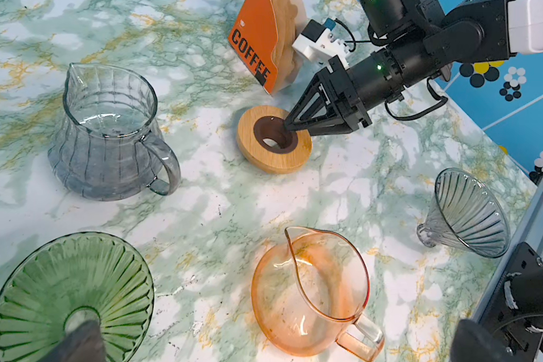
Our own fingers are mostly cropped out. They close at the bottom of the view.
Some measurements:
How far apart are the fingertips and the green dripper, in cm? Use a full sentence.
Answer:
From the end effector fingertips to the green dripper it is 26.8 centimetres.
